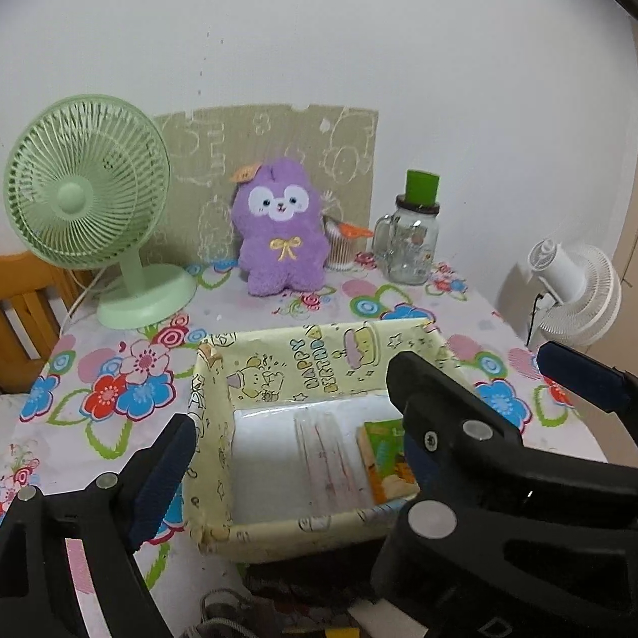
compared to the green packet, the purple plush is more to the left in this shot.
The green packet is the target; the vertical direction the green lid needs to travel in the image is down.
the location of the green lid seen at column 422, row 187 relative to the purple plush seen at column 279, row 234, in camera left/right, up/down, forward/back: 216 millimeters to the right, 79 millimeters up and 27 millimeters back
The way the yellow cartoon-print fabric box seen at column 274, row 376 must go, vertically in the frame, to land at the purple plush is up.
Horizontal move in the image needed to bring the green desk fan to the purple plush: right.
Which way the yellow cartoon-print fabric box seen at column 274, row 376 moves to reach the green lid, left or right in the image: right.
